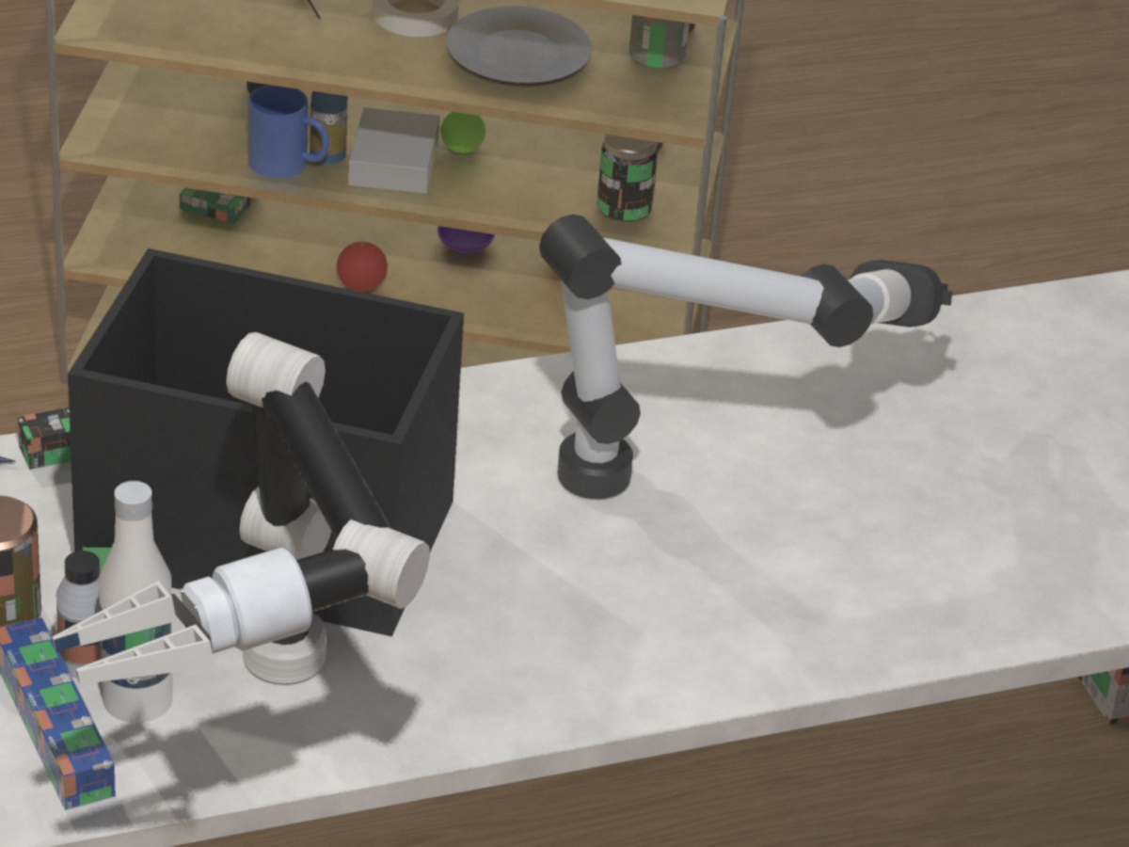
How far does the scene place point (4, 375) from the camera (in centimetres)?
440.8

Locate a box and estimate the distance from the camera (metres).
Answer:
(55,715), 2.653 metres

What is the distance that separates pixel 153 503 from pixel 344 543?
0.381 m

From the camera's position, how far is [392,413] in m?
2.915

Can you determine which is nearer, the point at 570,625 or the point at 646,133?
the point at 570,625

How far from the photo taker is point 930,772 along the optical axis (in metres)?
3.906

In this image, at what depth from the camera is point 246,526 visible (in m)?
2.677

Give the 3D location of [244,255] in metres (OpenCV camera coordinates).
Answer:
(-0.440, -0.231, 4.341)

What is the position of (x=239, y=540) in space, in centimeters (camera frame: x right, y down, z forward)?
(-28.8, 10.4, 279.5)

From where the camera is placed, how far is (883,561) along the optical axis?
2.946 meters

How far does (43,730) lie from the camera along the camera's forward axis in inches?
103.87

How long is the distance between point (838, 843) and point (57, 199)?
53.19 inches

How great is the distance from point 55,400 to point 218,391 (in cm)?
147.1

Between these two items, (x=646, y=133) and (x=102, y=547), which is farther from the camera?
(x=646, y=133)

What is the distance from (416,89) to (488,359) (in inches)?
22.38

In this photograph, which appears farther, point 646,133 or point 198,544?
point 646,133

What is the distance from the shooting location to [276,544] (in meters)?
2.670

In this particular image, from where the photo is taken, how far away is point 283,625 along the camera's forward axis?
2.430m
